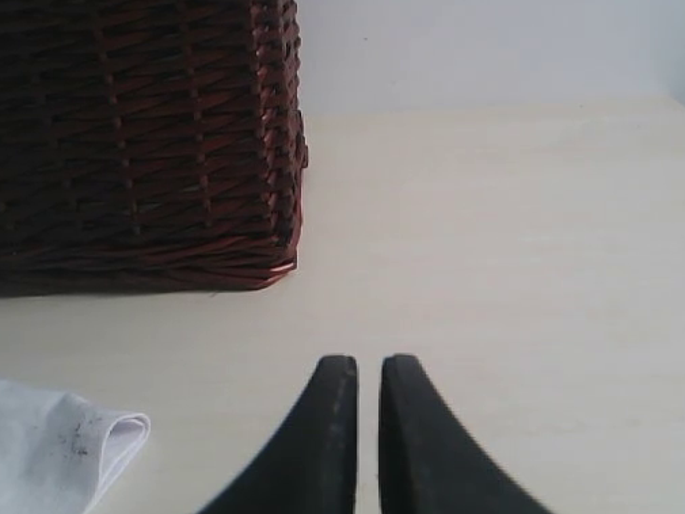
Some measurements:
Measured from the camera, the farther of the point at (463,37) and the point at (269,153) is the point at (463,37).
As for the point at (621,265) and the point at (189,91), the farther away is the point at (621,265).
Relative to the camera, the point at (395,331) sits at a depth of 41.3 cm.
The point at (0,347) sits 41.5 cm from the camera.
The camera sees the point at (160,436) at a depth of 35.4 cm.
Taking depth into account, the point at (160,436) and the point at (189,91) are 18.7 cm apart.
